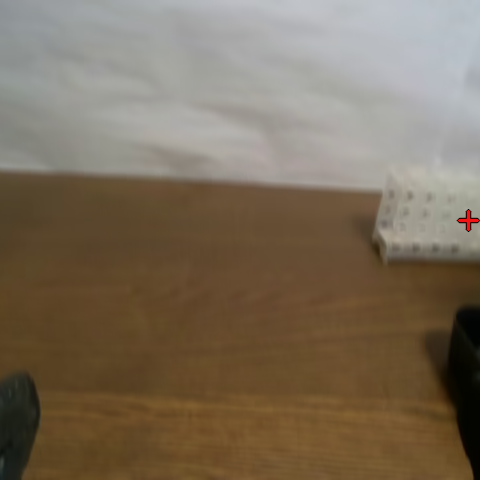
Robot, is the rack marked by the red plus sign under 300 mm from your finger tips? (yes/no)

no

